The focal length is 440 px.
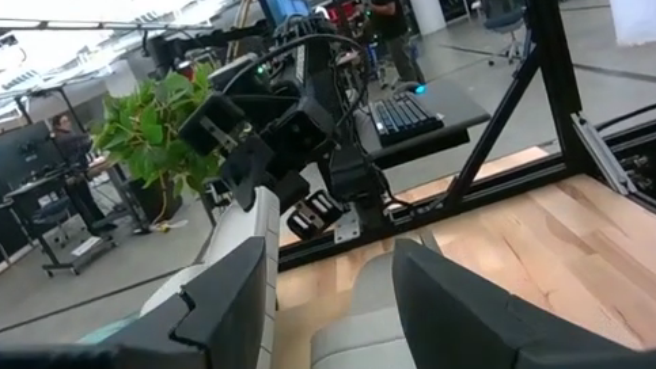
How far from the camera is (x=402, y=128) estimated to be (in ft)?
4.27

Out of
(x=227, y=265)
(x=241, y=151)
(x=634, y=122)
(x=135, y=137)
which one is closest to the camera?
(x=227, y=265)

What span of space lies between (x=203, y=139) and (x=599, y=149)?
0.68 meters

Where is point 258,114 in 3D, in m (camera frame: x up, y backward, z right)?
(0.073, -0.452, -0.073)

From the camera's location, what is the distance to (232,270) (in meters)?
0.08

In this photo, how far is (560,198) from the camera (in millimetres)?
796

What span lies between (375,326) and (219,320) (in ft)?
0.71

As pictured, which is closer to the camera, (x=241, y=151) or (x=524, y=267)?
(x=241, y=151)

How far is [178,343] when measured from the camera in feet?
0.19

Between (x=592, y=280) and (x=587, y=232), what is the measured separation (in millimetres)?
112

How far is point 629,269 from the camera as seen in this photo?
58.7 cm

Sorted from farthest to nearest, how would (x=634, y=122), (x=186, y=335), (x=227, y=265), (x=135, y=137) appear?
(x=634, y=122), (x=135, y=137), (x=227, y=265), (x=186, y=335)

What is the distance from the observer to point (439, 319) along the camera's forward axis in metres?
0.08

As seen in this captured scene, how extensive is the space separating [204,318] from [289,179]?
36.5 centimetres

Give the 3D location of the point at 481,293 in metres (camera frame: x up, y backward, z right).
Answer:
(-0.019, -0.078, 0.026)

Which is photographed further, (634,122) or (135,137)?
(634,122)

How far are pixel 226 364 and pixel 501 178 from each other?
0.92 metres

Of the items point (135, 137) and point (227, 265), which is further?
point (135, 137)

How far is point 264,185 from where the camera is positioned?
39.7 centimetres

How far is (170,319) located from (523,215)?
813mm

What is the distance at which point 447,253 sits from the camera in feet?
2.52

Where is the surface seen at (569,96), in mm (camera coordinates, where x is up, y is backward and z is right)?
(148, -774, 406)

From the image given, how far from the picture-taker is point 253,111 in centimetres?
45.0
